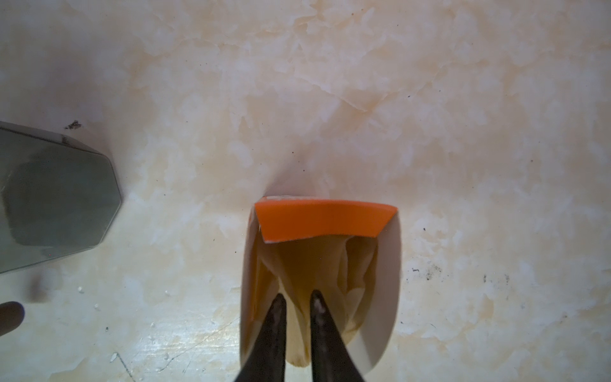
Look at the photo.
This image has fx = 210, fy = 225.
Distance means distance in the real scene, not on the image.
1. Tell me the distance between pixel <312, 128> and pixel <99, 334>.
~237 mm.
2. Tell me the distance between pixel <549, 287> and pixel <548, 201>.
~76 mm.
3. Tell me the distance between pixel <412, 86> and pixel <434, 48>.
~44 mm.
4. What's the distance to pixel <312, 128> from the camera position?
~195 mm.
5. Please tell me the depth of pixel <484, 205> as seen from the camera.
~202 mm.
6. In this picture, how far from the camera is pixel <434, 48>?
~209 mm.
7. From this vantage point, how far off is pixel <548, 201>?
~207 mm.
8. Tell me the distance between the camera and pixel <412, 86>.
~205 mm.
